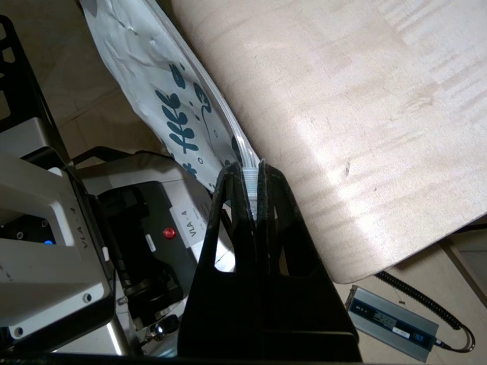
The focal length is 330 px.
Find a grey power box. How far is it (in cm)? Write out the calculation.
Position in the image: (382, 319)
Edge pixels: (380, 340), (398, 305)
Span in pixels = sqrt((398 - 380)^2 + (340 - 305)^2) = 39 px
Physical span ≈ 10.5 cm
Distance from the camera = focal length * physical span / span in pixels = 330 * 10.5 / 39 = 88.8 cm
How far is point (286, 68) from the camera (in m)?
0.254
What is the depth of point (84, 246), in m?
0.437
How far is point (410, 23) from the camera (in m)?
0.252
